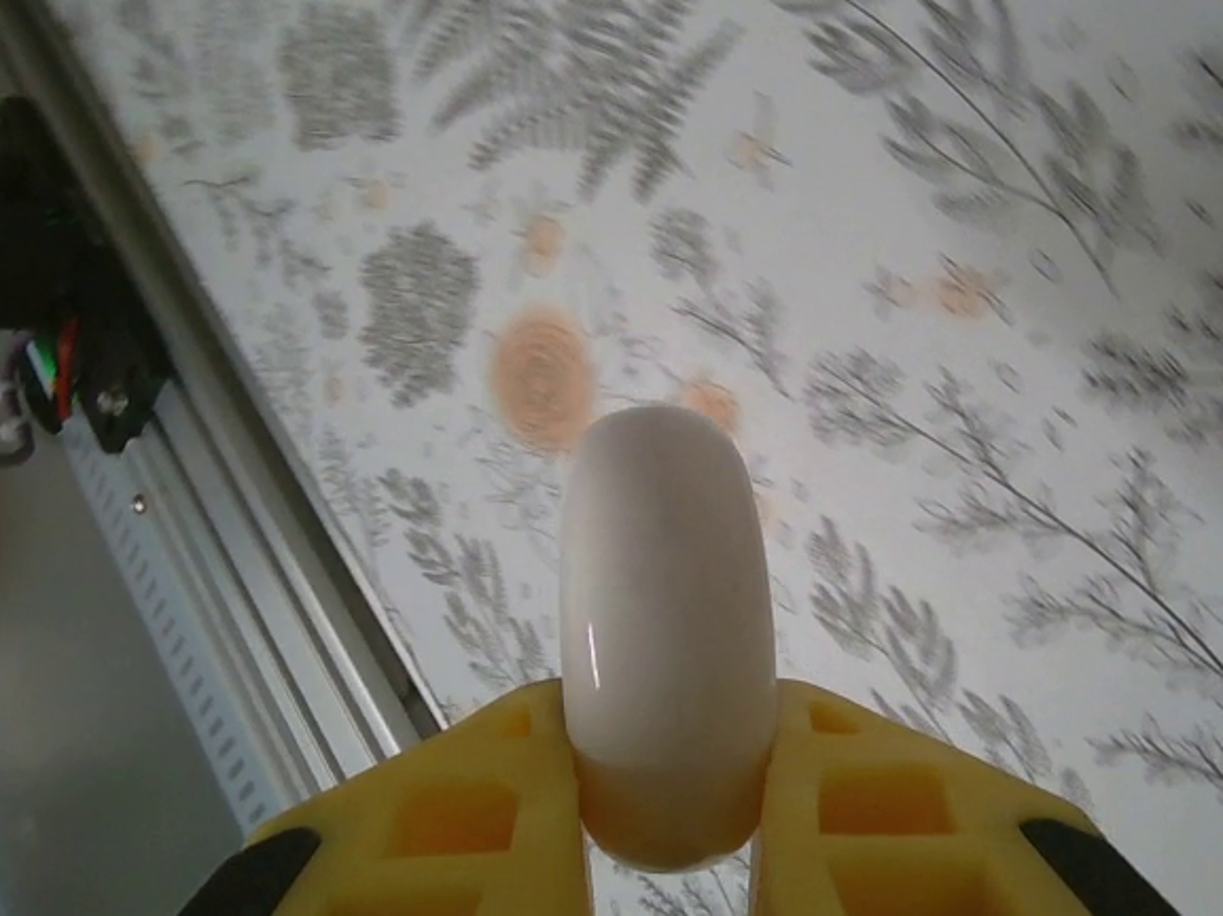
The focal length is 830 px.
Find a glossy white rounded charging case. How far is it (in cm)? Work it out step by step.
Position in the image: (670, 609)
Opposite edges: (657, 405), (678, 869)
Apparent size = sqrt((678 - 657)^2 + (869 - 405)^2) = 464 px
Real size: about 4.5 cm
Depth = focal length * real size / apparent size = 830 * 4.5 / 464 = 8.0 cm
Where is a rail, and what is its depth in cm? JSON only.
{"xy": [251, 567], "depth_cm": 35.1}
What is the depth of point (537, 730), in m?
0.08
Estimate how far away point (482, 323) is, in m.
0.26
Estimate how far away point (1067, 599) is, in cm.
17.0
